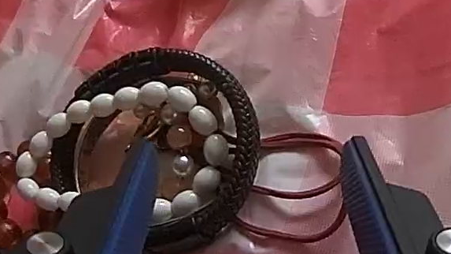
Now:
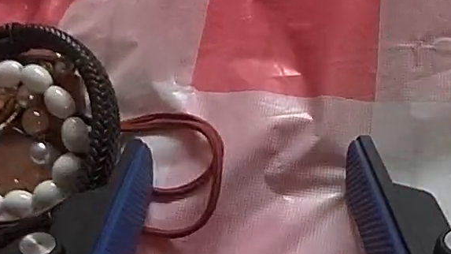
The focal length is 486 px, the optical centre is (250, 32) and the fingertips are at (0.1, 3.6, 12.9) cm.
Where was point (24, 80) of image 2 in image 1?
[168, 100]
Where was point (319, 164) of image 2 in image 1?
[433, 177]
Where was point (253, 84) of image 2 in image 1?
[379, 107]
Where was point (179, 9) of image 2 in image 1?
[311, 40]
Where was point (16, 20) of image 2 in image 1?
[155, 44]
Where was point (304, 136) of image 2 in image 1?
[422, 153]
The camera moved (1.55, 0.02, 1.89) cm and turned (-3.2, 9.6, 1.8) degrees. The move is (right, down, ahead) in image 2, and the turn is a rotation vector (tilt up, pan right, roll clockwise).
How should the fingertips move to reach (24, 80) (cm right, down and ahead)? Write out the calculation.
Match in image 1: (168, 100)
Lens distortion: too large to triangulate
Depth ≈ 13.4 cm
Right of the camera ≈ -6.8 cm
Down from the camera ≈ 1.4 cm
Offset = (right, down, depth) - fingertips = (-6.8, 1.4, 13.4) - (0.1, 3.6, 12.9) = (-6.9, -2.2, 0.5) cm
Between the fingers? no
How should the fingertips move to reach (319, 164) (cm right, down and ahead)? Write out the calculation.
Match in image 1: (433, 177)
Lens distortion: too large to triangulate
Depth ≈ 12.1 cm
Right of the camera = (x - centre x) × depth / focal length = (319 - 250) × 12.1 / 486 = 1.7 cm
Down from the camera = (y - centre y) × depth / focal length = (164 - 32) × 12.1 / 486 = 3.3 cm
Offset = (right, down, depth) - fingertips = (1.7, 3.3, 12.1) - (0.1, 3.6, 12.9) = (1.6, -0.3, -0.8) cm
Between the fingers? yes
